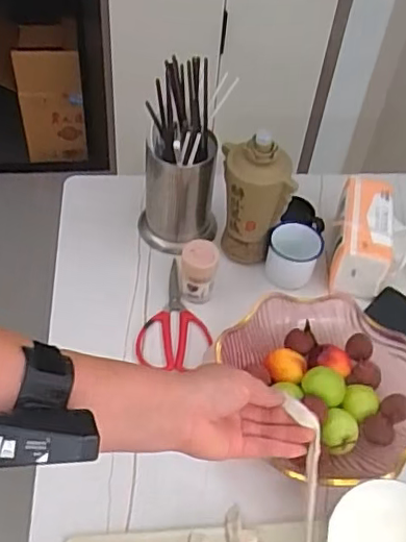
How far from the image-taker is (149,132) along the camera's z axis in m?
0.753

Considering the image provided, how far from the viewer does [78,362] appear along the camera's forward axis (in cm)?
44.5

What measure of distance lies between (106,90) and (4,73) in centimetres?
28.4

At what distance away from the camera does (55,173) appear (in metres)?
1.763

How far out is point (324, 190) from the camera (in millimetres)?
978

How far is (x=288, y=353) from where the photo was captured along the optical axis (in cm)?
72.6

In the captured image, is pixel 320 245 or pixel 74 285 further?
pixel 74 285

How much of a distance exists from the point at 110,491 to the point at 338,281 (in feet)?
1.307

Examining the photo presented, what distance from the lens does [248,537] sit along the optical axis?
0.639 metres

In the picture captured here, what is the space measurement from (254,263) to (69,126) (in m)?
1.018

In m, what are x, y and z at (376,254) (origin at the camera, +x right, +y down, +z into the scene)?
(0.221, -0.021, 0.782)

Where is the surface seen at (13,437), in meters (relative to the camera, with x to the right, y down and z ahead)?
(-0.116, 0.101, 0.374)

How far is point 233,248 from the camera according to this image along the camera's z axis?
0.841 metres

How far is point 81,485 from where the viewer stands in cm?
63.2

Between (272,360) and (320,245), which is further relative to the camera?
(320,245)

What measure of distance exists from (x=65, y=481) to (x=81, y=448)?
0.229m

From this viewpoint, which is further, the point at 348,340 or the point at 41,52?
the point at 41,52

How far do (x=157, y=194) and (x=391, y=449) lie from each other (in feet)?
1.572

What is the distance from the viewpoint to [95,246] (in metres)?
0.951

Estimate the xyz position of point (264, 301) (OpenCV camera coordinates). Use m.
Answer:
(0.076, 0.037, 0.753)

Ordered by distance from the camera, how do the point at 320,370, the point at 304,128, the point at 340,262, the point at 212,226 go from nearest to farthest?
the point at 320,370 < the point at 340,262 < the point at 212,226 < the point at 304,128

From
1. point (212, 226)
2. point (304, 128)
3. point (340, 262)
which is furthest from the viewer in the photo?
point (304, 128)

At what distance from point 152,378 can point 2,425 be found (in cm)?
12.9
